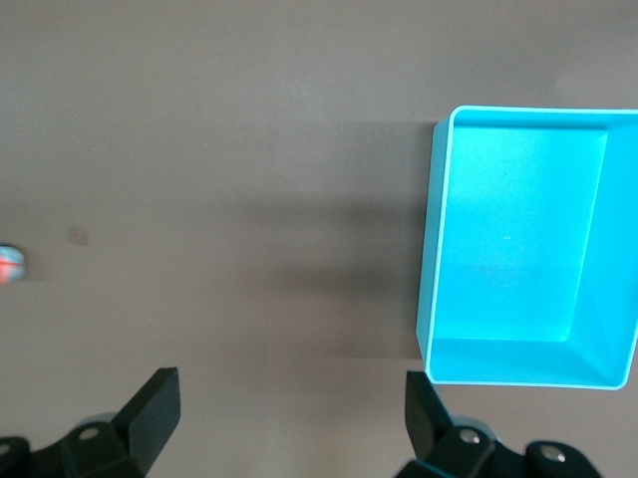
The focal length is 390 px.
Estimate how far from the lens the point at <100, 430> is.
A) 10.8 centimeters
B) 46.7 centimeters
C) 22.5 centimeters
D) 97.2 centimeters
A
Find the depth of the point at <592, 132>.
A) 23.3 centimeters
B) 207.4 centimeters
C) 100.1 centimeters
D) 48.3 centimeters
D
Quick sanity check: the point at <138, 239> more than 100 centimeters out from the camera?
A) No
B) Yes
A
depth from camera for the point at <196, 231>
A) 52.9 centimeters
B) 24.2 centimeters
A
